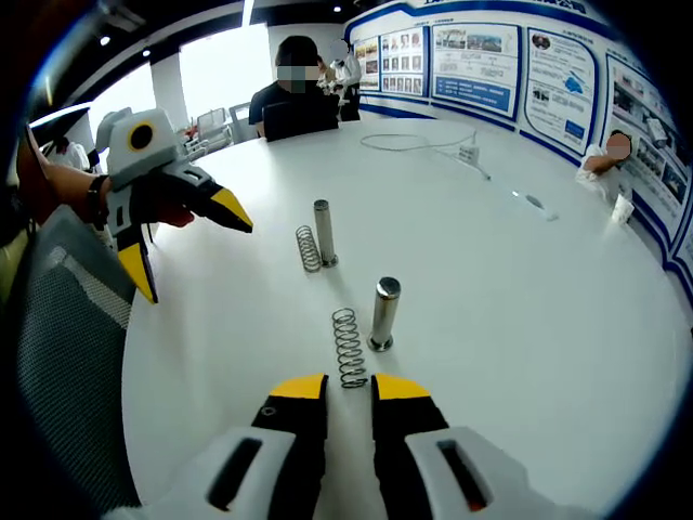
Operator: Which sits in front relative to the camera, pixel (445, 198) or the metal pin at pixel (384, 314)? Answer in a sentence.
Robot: The nearer to the camera, of pixel (445, 198) and the metal pin at pixel (384, 314), is the metal pin at pixel (384, 314).
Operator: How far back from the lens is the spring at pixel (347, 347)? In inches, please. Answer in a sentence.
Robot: The camera is separated from the spring at pixel (347, 347) by 5.6 inches.
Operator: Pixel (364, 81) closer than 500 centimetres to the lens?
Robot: Yes.
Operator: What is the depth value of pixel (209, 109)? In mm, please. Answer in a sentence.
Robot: The camera sees pixel (209, 109) at a depth of 2807 millimetres.
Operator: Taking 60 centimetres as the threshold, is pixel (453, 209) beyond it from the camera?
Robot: No.
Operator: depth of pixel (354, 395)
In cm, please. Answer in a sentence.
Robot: From the lens, pixel (354, 395) is about 11.8 centimetres away.
